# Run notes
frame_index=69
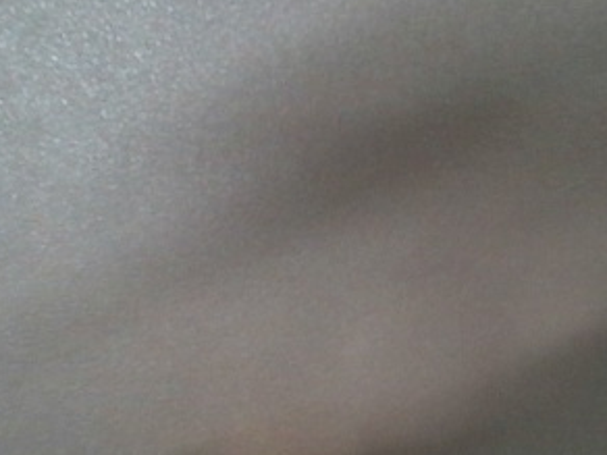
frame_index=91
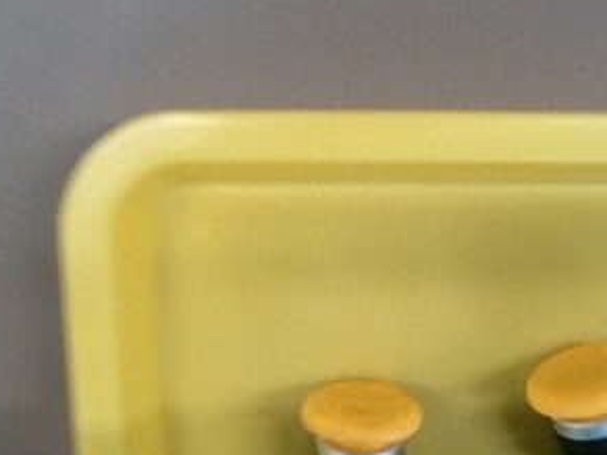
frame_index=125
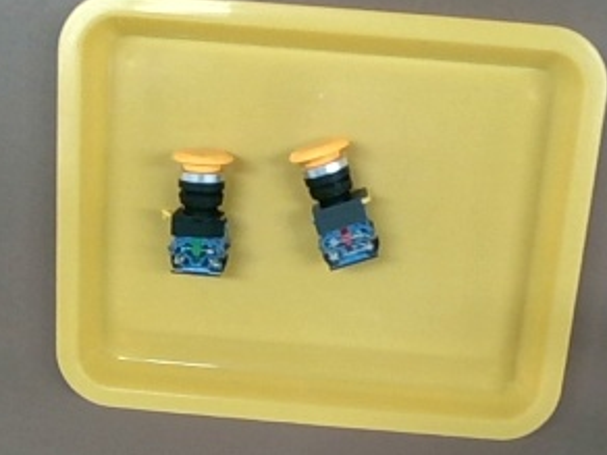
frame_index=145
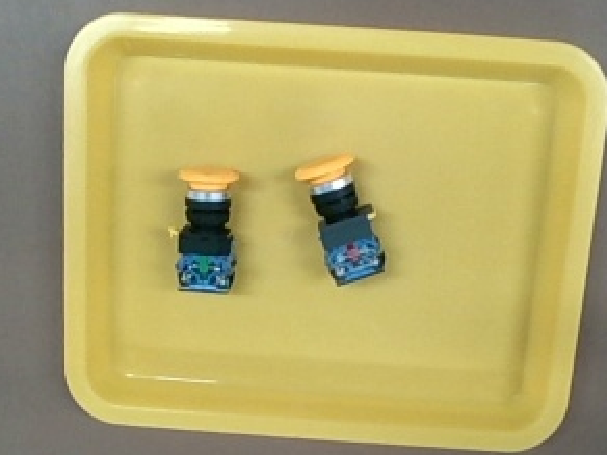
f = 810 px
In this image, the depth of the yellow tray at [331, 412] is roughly 538 mm.
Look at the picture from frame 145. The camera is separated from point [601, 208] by 523 mm.
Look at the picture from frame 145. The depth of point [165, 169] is 532 mm.
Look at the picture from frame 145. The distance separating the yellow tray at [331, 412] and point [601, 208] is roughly 223 mm.
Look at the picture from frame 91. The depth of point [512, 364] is 271 mm.
